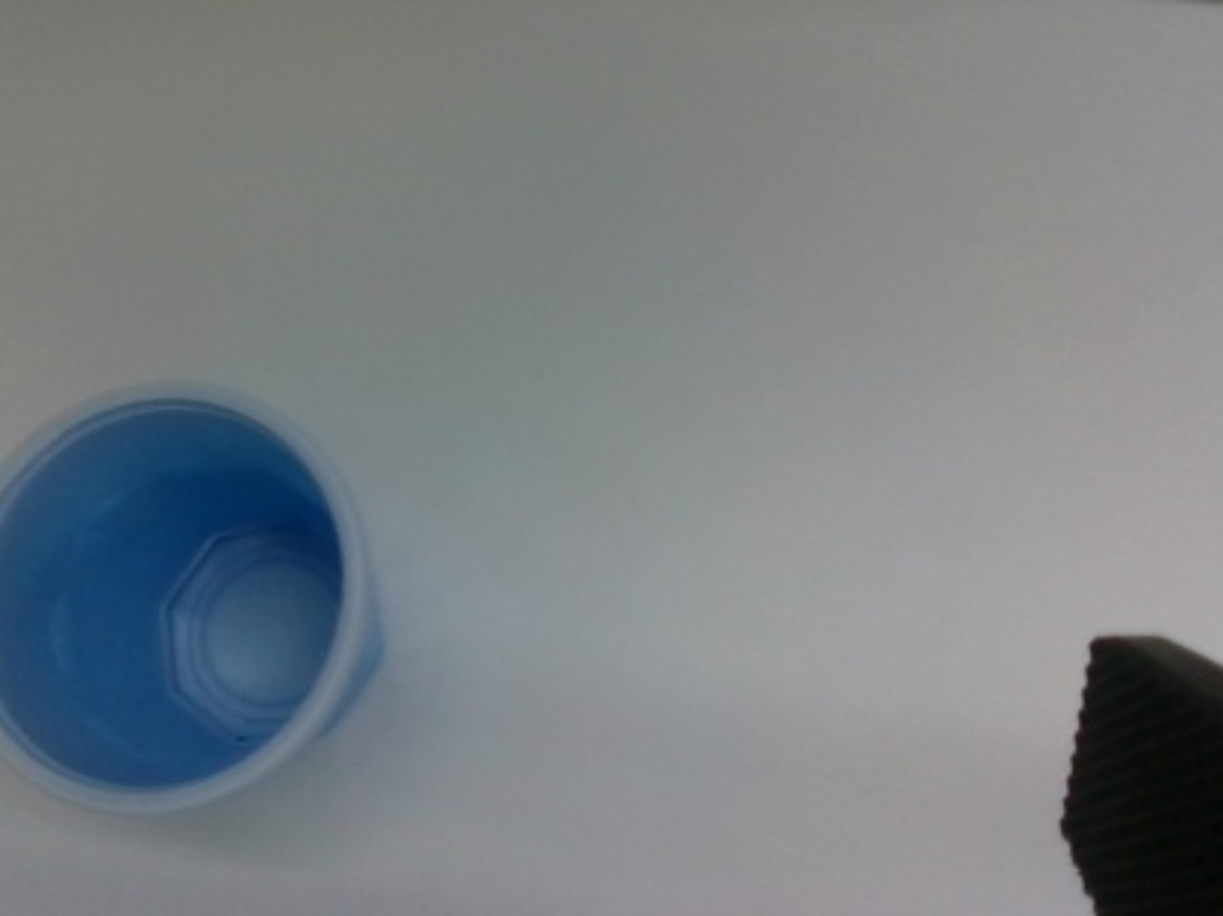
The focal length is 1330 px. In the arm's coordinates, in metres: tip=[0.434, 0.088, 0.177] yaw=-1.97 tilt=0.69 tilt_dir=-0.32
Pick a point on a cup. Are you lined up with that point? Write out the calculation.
Cup: pixel (160, 605)
Going straight down, the gripper lands at: (570, 815)
Gap right in the image: about -0.090 m
Gap up in the image: about 0.044 m
Image right, in the arm's axes = (cos(yaw), sin(yaw)) = (cos(-1.97), sin(-1.97)) = (-0.389, -0.921)
Image up, in the arm's axes = (-sin(yaw), cos(yaw)) = (0.921, -0.389)
Move = gap right * image right + gap up * image up = -0.090 * (-0.389, -0.921) + 0.044 * (0.921, -0.389) = (0.076, 0.066) m
Goal = tip + move = (0.434, 0.088) + (0.076, 0.066) = (0.510, 0.154) m
Distance to move = sqrt(0.076^2 + 0.066^2) = 0.101 m
Lined up (within 0.02 m)? 0.101 >= 0.02, so no
